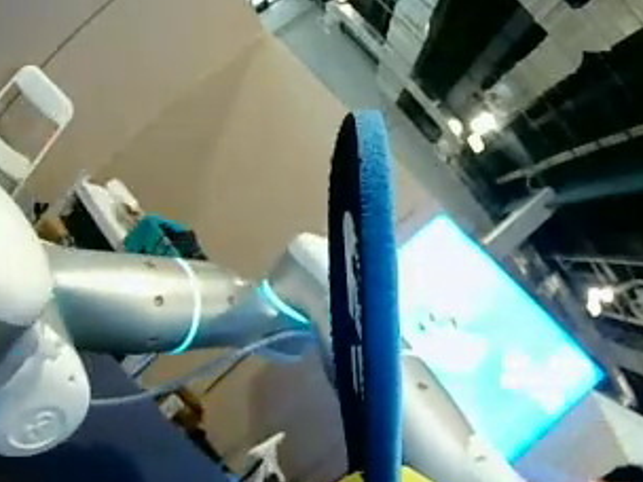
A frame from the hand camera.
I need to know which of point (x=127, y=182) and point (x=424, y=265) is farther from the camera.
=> point (x=127, y=182)
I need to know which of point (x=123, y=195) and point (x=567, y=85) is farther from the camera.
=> point (x=567, y=85)
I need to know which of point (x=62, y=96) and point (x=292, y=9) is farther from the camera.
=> point (x=292, y=9)
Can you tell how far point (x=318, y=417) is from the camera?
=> 2.13 m
